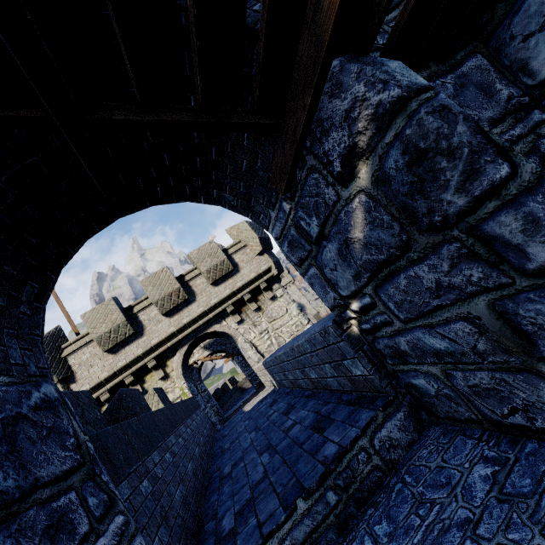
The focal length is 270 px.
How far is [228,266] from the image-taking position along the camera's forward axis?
1313 cm

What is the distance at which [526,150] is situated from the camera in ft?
6.24

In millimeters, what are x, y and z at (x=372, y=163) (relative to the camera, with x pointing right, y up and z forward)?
(655, 716, 1783)

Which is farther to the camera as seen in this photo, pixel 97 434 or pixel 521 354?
pixel 97 434

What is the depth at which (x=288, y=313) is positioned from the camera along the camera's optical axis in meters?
13.6

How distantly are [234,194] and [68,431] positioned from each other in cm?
287

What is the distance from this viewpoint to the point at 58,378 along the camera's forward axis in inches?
406

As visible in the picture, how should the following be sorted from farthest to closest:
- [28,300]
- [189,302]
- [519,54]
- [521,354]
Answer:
[189,302]
[28,300]
[519,54]
[521,354]

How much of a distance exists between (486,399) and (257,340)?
11.2 metres

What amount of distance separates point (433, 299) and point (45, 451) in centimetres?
304

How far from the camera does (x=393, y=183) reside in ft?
5.72

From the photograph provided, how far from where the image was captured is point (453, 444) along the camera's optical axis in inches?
97.5

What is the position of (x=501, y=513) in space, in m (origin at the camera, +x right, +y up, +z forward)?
(1.46, -1.53, 1.73)

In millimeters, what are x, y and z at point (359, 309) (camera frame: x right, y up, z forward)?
(922, -391, 2879)

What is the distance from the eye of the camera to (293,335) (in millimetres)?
13195

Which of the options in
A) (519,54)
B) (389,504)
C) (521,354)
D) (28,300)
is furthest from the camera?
(28,300)

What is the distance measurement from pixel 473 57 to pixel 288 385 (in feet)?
24.3

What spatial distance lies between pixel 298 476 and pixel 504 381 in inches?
87.5

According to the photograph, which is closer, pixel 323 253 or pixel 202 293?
pixel 323 253

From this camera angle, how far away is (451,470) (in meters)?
2.26

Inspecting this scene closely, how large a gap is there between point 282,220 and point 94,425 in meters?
4.31

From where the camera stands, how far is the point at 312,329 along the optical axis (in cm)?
450

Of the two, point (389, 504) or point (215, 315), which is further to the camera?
point (215, 315)
